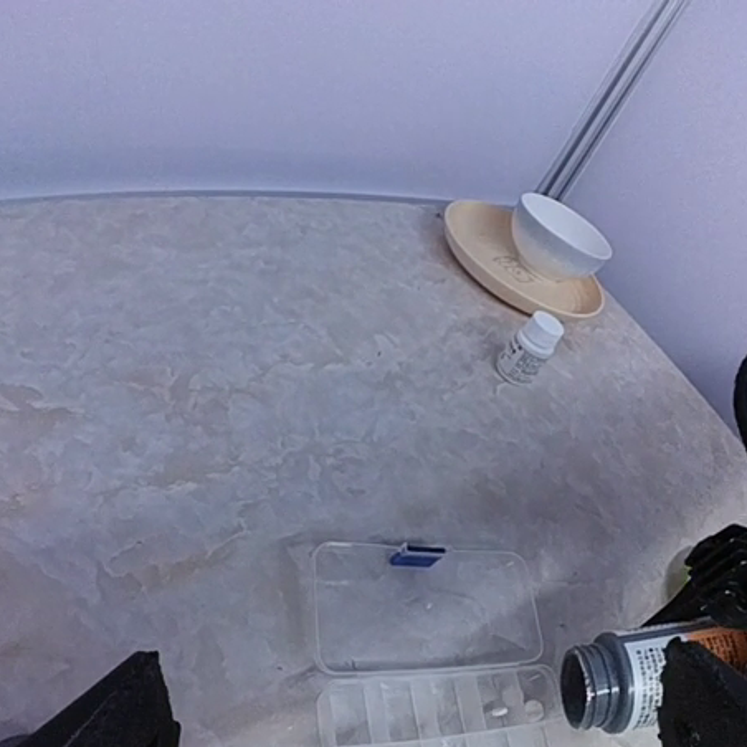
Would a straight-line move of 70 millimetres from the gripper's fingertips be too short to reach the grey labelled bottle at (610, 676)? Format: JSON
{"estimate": true}
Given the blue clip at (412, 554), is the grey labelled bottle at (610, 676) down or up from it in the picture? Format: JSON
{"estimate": "down"}
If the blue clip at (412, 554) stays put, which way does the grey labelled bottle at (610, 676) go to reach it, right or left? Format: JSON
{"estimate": "left"}
